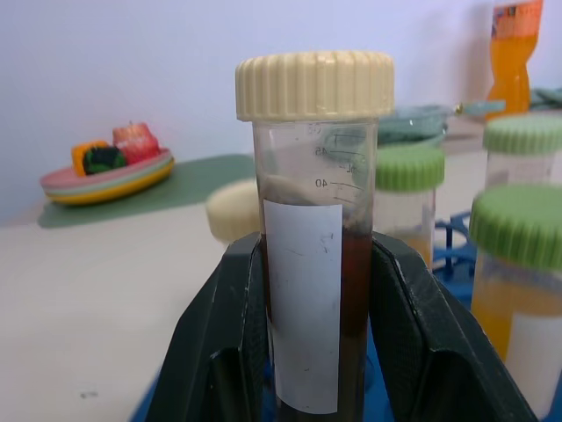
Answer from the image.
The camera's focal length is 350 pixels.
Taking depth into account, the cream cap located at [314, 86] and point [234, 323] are 4.5 cm apart.
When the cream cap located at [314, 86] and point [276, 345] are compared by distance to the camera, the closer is the cream cap located at [314, 86].
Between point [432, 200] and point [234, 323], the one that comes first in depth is point [234, 323].
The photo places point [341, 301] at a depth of 7.7 cm.
